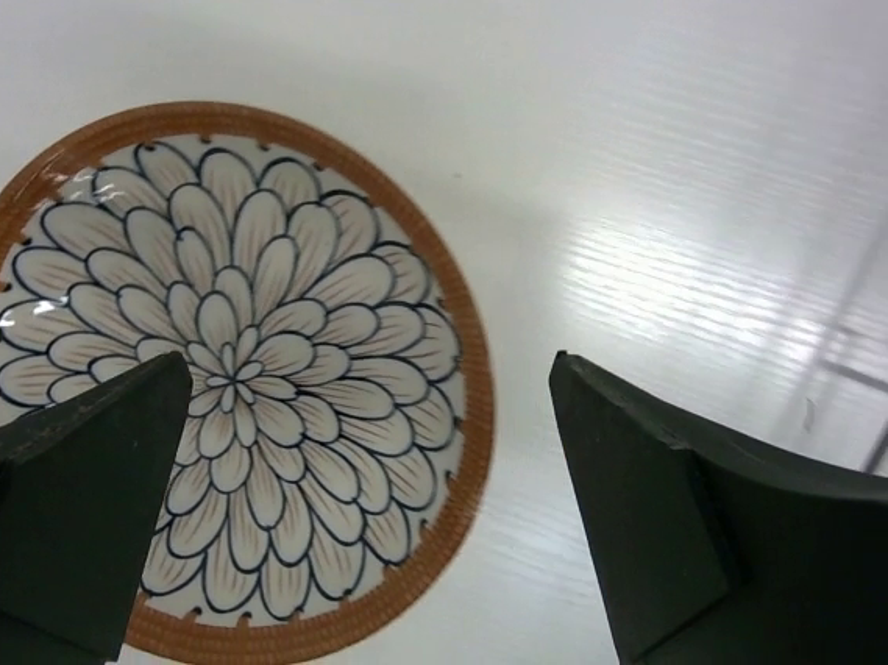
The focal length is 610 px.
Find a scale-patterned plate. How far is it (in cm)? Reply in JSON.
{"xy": [220, 234], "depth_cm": 23.3}
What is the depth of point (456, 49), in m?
0.222
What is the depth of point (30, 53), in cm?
24.7
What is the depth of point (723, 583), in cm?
7.1
